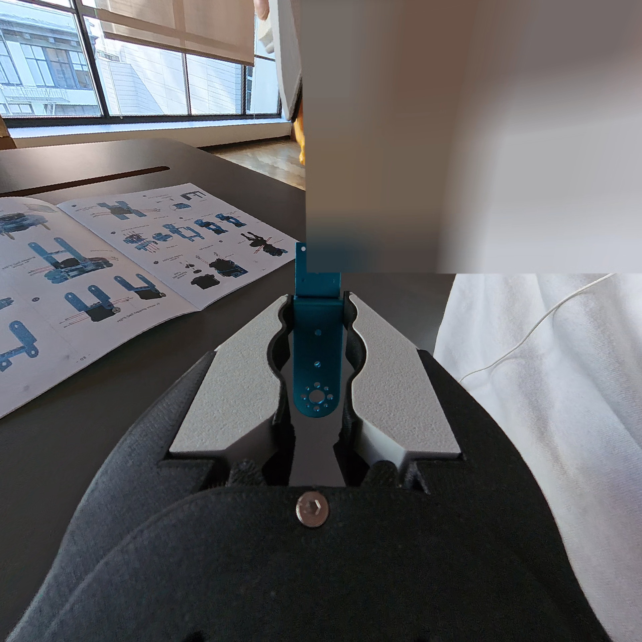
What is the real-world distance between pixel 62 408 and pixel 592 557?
1.090ft

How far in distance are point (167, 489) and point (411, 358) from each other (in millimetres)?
75

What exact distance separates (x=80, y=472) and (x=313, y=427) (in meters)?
0.15

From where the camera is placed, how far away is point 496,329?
243 millimetres

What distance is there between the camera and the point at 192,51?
3.39m

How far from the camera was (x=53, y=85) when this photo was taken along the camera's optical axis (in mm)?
2610

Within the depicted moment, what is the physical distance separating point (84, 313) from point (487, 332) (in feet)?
1.20

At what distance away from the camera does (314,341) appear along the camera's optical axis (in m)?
0.14

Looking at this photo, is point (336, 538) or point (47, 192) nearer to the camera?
point (336, 538)

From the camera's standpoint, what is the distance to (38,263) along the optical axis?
0.27 metres

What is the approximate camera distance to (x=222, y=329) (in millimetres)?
272

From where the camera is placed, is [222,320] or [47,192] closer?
[222,320]

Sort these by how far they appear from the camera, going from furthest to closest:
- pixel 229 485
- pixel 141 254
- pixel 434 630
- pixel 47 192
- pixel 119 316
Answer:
pixel 47 192 → pixel 141 254 → pixel 119 316 → pixel 229 485 → pixel 434 630

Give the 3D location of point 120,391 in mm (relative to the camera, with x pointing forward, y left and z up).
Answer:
(207, 154, -54)

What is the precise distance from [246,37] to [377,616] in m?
5.83

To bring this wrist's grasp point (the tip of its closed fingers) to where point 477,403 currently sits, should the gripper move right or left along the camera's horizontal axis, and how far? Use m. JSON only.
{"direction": "right", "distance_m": 0.044}

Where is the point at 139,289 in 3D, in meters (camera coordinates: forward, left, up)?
(0.273, 0.184, 0.032)

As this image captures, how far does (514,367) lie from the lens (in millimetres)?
206

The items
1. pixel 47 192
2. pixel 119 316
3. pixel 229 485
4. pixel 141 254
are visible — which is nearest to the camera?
pixel 229 485

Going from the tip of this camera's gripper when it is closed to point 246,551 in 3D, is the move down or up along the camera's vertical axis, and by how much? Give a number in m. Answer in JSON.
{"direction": "down", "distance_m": 0.053}

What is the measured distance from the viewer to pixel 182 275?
31.5 centimetres

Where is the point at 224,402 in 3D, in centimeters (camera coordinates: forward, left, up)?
(7.6, 2.7, -2.3)

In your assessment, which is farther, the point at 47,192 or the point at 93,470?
the point at 47,192

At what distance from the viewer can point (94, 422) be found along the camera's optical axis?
18.8 cm

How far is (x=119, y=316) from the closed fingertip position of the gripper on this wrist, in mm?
204

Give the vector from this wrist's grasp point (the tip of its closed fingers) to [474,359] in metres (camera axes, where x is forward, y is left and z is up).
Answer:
(0.098, -0.143, -0.050)
